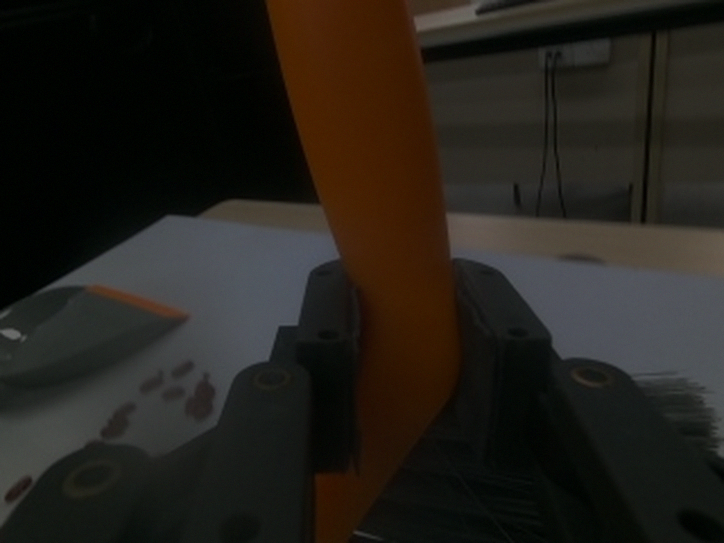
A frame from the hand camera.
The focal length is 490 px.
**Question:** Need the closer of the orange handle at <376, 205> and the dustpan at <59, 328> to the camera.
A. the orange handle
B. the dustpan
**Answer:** A. the orange handle

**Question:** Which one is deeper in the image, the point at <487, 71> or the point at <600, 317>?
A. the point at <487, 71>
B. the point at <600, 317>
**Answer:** A. the point at <487, 71>

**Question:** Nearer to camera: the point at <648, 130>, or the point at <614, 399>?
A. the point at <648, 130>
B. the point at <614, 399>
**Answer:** B. the point at <614, 399>

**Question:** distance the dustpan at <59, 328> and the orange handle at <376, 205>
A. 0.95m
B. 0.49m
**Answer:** B. 0.49m

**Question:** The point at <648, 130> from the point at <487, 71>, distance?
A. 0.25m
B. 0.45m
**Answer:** B. 0.45m

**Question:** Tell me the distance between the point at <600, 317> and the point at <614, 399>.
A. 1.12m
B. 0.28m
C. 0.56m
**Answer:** B. 0.28m

